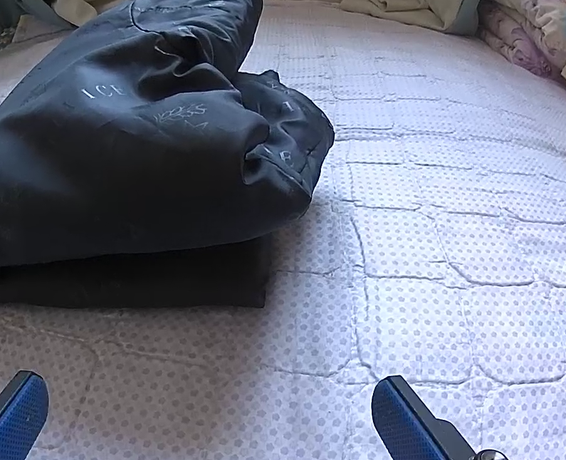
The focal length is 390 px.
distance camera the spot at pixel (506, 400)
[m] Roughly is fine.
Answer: Roughly 0.18m.
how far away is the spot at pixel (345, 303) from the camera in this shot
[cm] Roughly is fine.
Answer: Roughly 23cm.
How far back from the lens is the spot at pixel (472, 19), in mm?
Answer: Roughly 681mm.
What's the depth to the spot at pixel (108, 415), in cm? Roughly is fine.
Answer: Roughly 17cm.
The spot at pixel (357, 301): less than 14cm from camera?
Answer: No.
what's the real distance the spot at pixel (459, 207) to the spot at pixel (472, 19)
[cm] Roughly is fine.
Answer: Roughly 66cm.
